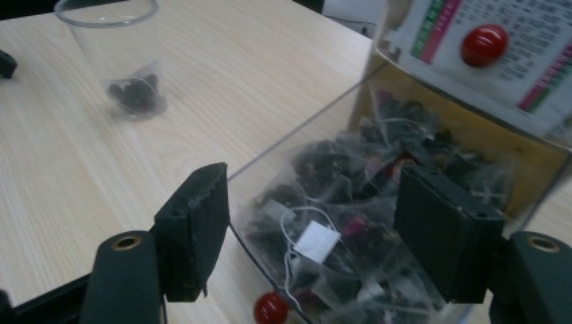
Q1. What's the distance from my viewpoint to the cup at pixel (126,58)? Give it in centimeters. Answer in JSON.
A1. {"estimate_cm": 22.6}

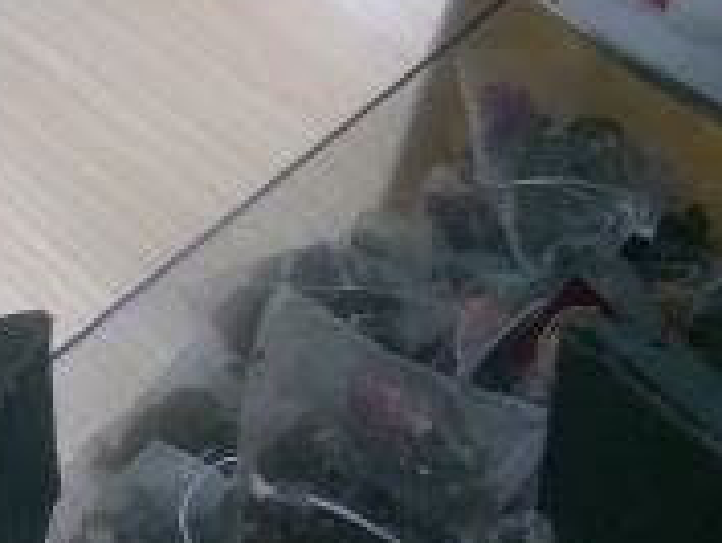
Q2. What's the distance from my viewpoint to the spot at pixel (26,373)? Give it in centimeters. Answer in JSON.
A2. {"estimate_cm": 8.4}

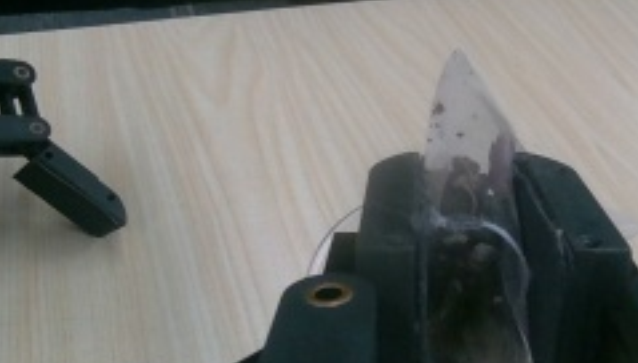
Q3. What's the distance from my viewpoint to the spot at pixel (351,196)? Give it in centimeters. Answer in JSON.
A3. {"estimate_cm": 27.4}

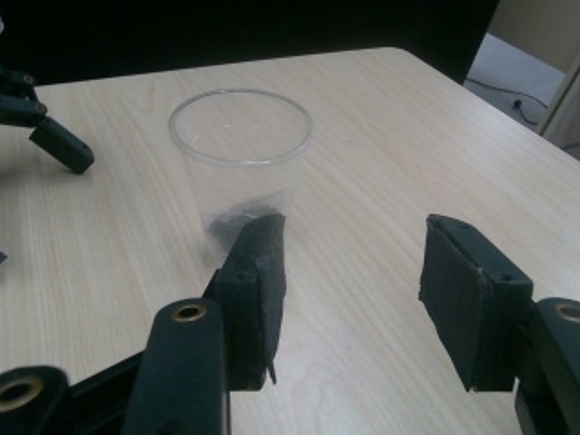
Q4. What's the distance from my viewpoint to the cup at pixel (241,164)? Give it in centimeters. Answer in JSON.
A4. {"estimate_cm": 17.5}

